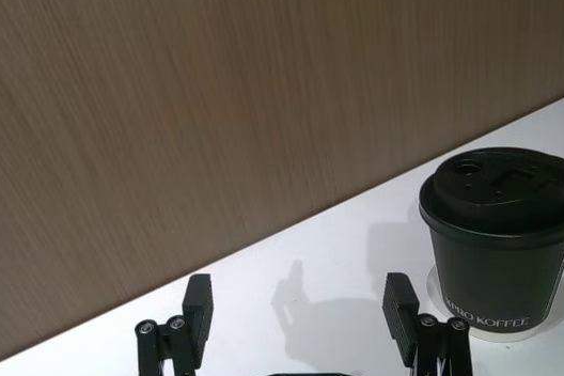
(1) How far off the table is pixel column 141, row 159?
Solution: about 12.6cm
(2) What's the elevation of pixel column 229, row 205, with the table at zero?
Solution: about 5.3cm
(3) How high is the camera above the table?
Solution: about 24.6cm
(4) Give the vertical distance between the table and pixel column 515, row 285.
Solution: about 6.1cm
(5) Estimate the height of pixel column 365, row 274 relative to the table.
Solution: about 0.0cm
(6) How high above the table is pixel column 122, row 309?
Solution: about 0.0cm
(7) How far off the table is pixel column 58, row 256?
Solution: about 7.4cm
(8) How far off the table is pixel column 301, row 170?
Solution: about 5.6cm
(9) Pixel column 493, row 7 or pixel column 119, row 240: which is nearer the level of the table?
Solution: pixel column 119, row 240
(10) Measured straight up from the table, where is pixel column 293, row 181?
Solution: about 4.8cm
